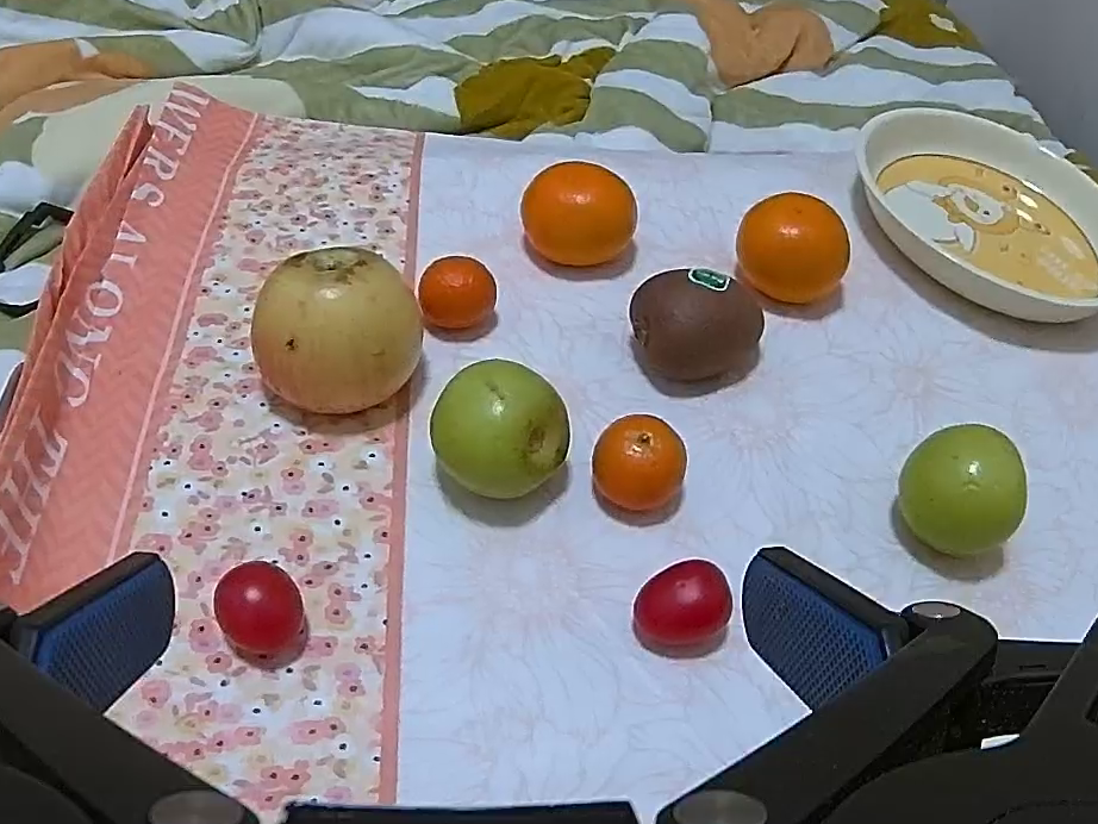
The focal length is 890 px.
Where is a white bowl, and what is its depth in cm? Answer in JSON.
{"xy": [910, 131], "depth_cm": 52.7}
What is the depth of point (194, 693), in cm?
28.9
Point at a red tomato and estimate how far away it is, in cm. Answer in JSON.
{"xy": [255, 599], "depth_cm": 29.4}
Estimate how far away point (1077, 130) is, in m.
1.064
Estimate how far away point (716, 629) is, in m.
0.295
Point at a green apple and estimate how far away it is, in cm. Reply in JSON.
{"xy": [964, 481], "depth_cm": 30.4}
